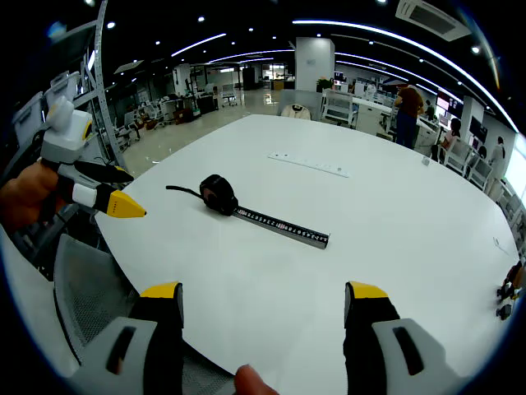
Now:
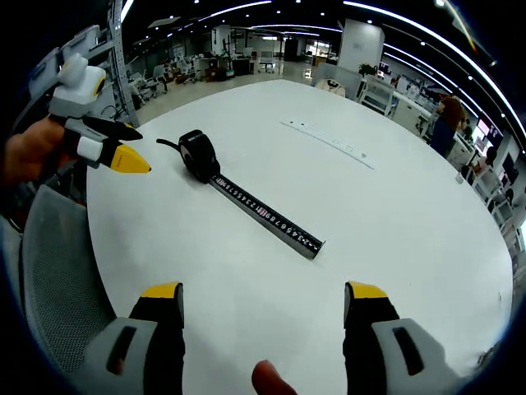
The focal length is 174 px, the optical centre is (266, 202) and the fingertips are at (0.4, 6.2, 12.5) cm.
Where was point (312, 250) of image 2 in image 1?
[324, 242]
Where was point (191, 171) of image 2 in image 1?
[214, 208]
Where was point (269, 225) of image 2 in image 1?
[288, 234]
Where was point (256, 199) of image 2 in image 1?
[274, 218]
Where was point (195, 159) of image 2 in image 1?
[219, 198]
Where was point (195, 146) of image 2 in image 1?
[218, 188]
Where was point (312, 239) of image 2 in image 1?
[321, 235]
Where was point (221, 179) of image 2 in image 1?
[241, 210]
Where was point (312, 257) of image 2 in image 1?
[324, 246]
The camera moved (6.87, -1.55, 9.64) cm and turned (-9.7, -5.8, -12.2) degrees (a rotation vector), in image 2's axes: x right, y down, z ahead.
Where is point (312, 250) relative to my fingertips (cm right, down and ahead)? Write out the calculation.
Same point in image 1: (324, 242)
Lens distortion: too large to triangulate
Depth ~ 21.8 cm
Right of the camera ~ 6.2 cm
Down from the camera ~ 6.3 cm
Offset = (right, down, depth) - fingertips = (6.2, 6.3, 21.8) - (0.4, 6.2, 12.5) = (5.8, 0.1, 9.3) cm
Between the fingers? no
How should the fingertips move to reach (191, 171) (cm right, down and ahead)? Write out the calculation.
Same point in image 1: (214, 208)
Lens distortion: too large to triangulate
Depth ~ 31.0 cm
Right of the camera ~ -14.3 cm
Down from the camera ~ -6.0 cm
Offset = (right, down, depth) - fingertips = (-14.3, -6.0, 31.0) - (0.4, 6.2, 12.5) = (-14.7, -12.2, 18.5) cm
Between the fingers? no
